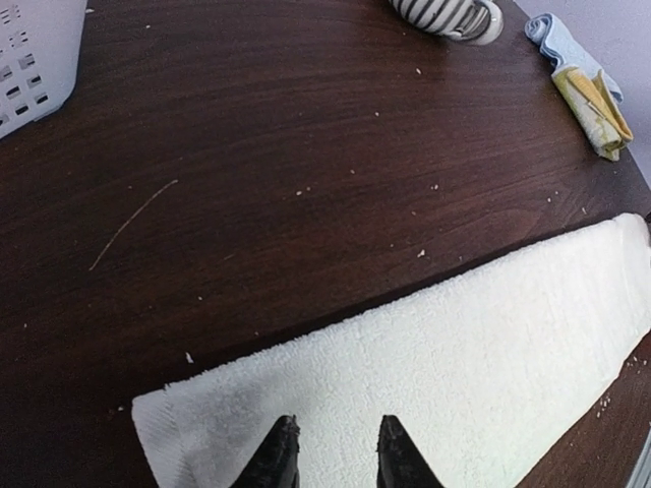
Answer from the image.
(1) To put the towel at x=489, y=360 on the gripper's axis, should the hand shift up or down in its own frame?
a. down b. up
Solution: a
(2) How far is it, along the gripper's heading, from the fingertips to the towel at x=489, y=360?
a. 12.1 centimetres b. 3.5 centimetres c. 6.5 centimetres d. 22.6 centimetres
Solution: c
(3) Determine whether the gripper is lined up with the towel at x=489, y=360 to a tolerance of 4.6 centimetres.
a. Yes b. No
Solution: b
